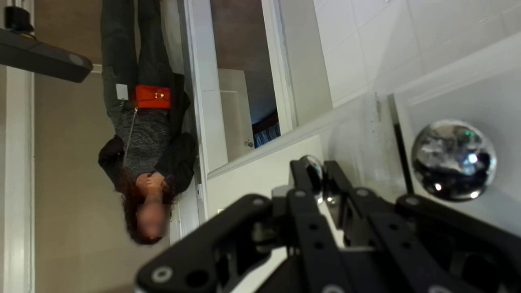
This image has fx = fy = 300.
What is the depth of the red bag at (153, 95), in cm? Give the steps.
True span ≈ 11.8 cm
Edge pixels: (153, 86), (153, 108)
Span in the image = 108 - 86 = 22 px
Distance from the camera = focal length * true span / span in the image = 300 * 11.8 / 22 = 160.9 cm
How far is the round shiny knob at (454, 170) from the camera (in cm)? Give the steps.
True span ≈ 3.3 cm
Edge pixels: (454, 120), (454, 200)
Span in the image = 200 - 120 = 80 px
Distance from the camera = focal length * true span / span in the image = 300 * 3.3 / 80 = 12.4 cm
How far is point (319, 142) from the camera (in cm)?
20.2
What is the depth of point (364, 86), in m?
0.599
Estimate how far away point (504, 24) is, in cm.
38.3
